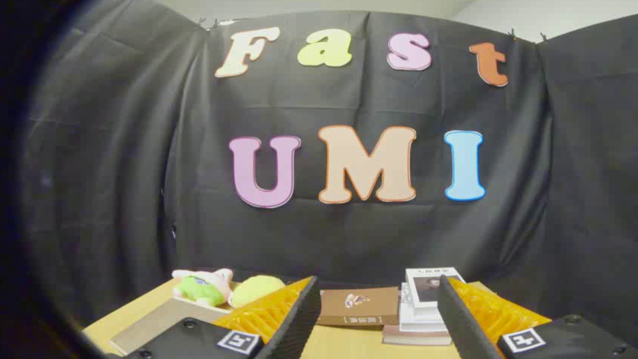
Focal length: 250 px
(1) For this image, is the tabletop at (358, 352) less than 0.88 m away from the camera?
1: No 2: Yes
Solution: 2
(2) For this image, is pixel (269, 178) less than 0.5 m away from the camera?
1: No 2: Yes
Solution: 1
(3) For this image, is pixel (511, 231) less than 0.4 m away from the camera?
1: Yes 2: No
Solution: 2
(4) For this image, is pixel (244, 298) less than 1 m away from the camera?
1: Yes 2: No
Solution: 1
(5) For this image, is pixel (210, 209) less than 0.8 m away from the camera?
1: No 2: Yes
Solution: 1
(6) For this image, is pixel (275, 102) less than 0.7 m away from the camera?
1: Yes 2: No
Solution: 2
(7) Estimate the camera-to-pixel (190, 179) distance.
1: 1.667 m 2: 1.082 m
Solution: 2
